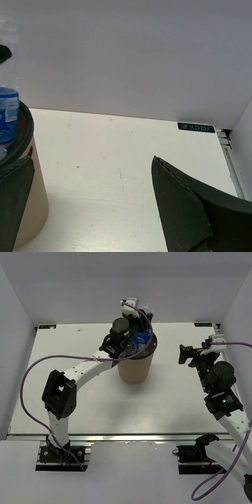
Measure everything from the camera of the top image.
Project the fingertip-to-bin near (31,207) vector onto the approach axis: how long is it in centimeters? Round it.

7 centimeters

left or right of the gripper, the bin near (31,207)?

left

